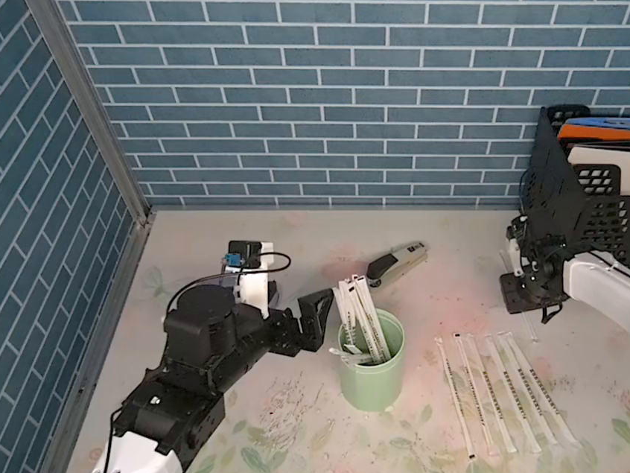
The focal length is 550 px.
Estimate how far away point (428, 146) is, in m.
1.147
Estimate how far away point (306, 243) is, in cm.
118.3
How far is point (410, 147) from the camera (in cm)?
114.7
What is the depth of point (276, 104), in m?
1.067
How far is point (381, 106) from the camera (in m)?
1.070
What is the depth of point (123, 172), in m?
1.167
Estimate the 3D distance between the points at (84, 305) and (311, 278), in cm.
43.9
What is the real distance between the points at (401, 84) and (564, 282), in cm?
51.3
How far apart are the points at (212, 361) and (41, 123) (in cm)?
63.0
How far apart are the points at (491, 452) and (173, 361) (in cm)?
55.3
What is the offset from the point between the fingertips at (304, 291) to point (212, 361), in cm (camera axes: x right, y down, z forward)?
-6.6, 5.9, -19.2
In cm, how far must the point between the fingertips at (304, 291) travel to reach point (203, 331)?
22.5
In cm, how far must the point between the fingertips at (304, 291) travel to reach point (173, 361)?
22.8
